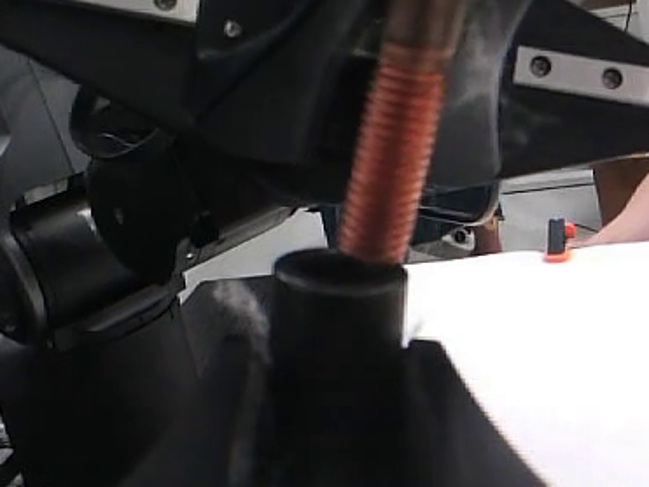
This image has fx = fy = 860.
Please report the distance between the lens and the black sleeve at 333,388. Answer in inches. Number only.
4.2
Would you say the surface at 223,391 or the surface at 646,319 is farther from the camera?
surface at 646,319
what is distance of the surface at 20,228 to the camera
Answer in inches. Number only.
15.7
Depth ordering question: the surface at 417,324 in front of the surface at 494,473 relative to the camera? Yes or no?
No
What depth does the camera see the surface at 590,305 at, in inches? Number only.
21.3
